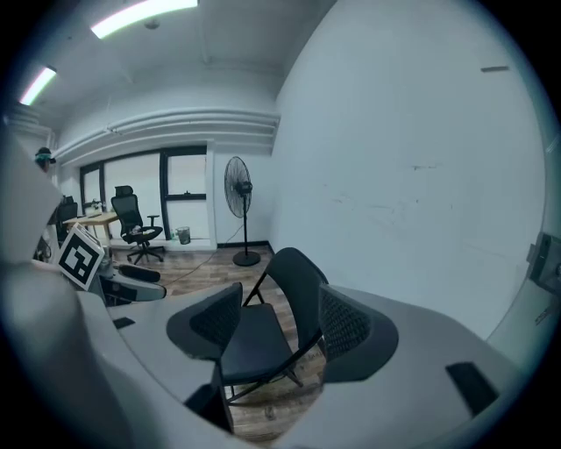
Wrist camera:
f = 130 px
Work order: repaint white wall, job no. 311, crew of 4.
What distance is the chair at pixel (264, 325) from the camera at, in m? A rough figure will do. 0.6 m
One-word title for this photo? Office
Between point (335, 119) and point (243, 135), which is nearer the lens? point (335, 119)
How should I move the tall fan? Hold it by its pole and keep it upright so it doesn't tip over.
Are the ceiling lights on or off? On
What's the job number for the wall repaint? The job number is 311.
